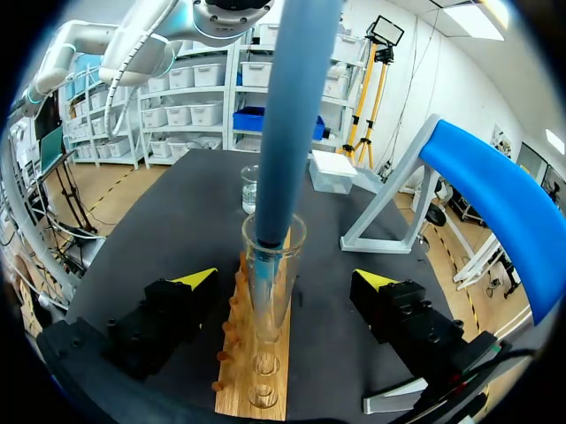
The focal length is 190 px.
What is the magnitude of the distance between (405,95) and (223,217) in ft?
8.402

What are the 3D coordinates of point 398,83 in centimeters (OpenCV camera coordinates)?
(138.6, -152.9, 162.8)

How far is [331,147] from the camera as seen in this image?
2.116 m

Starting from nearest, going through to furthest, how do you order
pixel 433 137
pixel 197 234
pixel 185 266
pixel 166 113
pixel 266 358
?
pixel 266 358 < pixel 433 137 < pixel 185 266 < pixel 197 234 < pixel 166 113

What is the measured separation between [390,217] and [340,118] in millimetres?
1943

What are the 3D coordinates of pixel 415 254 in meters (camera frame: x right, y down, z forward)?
(0.284, 0.107, 0.331)

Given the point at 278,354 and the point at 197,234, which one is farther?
the point at 197,234

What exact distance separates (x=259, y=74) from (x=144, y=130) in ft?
4.931

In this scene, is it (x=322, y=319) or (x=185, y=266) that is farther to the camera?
(x=185, y=266)

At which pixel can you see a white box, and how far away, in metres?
(335,172), 0.446 metres

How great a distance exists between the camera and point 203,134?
1940 millimetres

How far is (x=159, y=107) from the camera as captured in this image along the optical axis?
180.0 centimetres

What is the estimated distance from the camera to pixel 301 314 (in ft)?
0.736

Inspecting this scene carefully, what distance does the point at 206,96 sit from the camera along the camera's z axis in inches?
71.53

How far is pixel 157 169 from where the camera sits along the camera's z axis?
75.18 inches

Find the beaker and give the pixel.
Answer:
(252, 187)

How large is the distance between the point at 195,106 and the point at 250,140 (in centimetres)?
75.7

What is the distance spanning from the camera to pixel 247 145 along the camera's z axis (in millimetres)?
1977

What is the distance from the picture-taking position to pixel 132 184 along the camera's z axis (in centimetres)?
161.5

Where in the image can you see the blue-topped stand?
[486, 189]

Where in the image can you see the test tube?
(267, 286)
